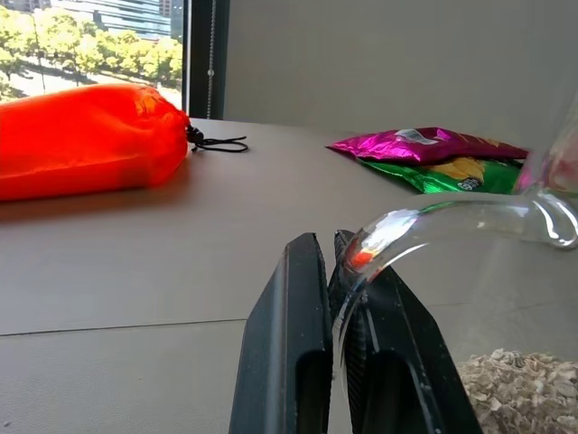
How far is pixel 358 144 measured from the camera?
17.71 inches

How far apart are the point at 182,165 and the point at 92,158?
0.10m

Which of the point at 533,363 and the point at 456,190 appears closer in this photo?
the point at 533,363

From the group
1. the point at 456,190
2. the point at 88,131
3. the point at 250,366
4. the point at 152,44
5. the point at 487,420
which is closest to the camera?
the point at 250,366

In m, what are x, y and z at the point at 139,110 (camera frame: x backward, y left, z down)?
(-0.258, 0.109, -0.077)

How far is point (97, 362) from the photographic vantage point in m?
0.12

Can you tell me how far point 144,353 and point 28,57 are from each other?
1.21 meters

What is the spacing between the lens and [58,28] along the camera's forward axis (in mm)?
972

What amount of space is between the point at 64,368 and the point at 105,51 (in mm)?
1133

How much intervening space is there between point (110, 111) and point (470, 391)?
0.853 feet

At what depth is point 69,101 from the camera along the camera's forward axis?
0.764 feet

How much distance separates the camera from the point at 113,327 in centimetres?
13.9

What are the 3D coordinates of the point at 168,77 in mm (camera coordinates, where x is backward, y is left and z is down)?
(-1073, 368, -422)

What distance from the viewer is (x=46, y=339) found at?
0.13 m

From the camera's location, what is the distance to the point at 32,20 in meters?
0.95

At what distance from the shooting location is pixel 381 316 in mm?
65

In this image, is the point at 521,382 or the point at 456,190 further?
the point at 456,190

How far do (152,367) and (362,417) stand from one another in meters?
0.09

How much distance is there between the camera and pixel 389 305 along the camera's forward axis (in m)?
0.07

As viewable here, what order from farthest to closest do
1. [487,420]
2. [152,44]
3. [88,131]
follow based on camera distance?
[152,44]
[88,131]
[487,420]

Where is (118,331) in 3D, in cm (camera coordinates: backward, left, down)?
(-13.8, 6.6, 4.4)

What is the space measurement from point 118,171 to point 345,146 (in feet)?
0.98

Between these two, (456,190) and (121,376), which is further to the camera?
(456,190)
